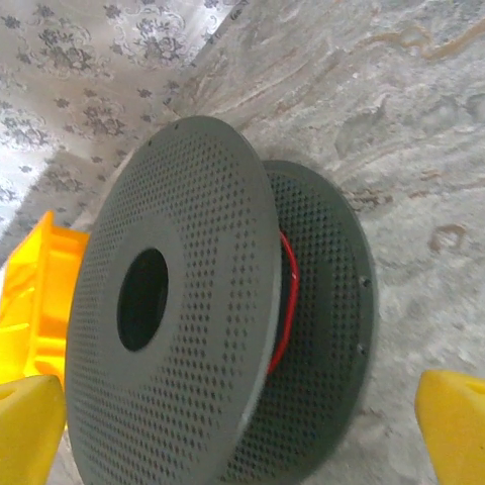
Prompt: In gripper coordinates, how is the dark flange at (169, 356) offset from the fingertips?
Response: left by 30 mm, down by 46 mm and forward by 65 mm

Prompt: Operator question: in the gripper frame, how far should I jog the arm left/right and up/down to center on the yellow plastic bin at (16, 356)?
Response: left by 216 mm and down by 192 mm

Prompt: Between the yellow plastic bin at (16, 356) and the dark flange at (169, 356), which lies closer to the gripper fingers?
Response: dark flange

